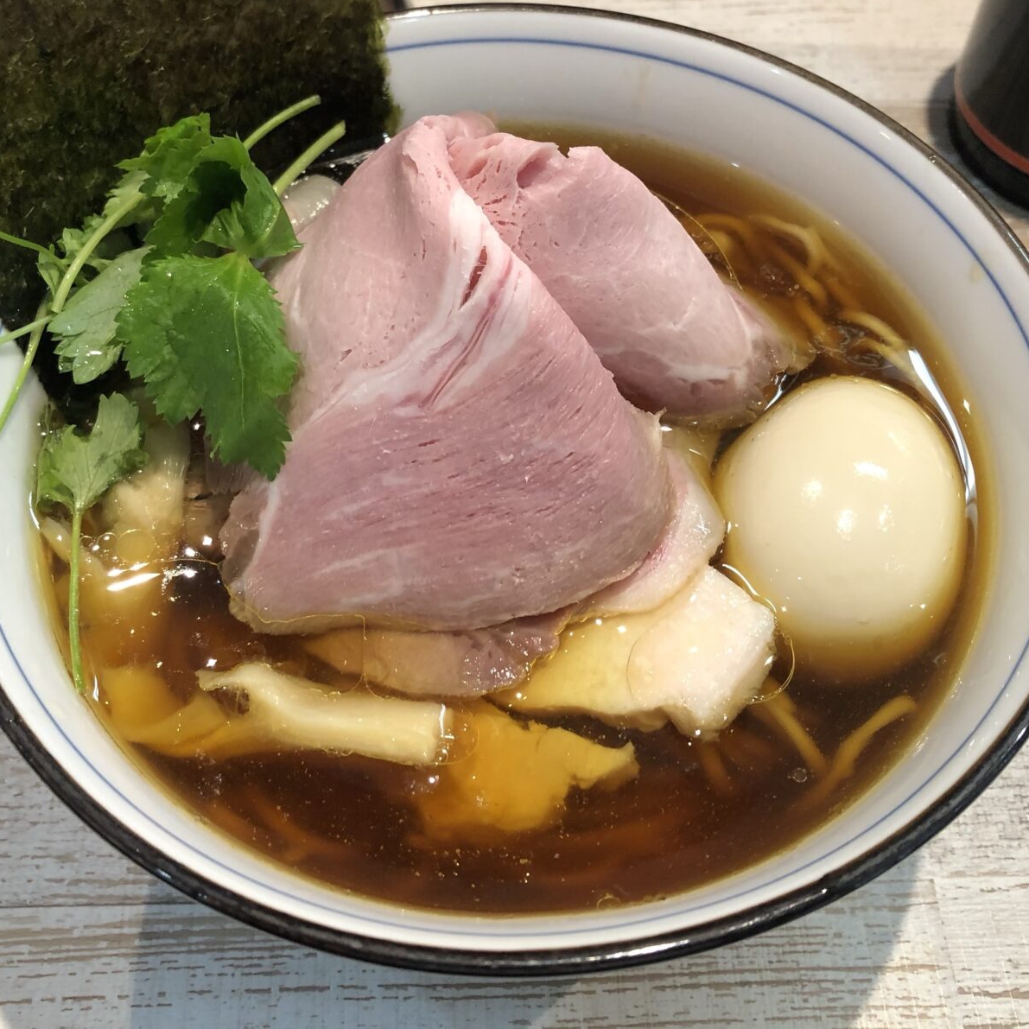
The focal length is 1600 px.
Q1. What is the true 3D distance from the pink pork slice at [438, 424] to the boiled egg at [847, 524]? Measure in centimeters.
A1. Close to 7.9 cm.

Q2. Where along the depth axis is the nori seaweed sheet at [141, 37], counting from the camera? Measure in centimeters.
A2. I'd estimate 27.3 cm.

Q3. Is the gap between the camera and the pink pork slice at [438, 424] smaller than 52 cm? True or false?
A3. true

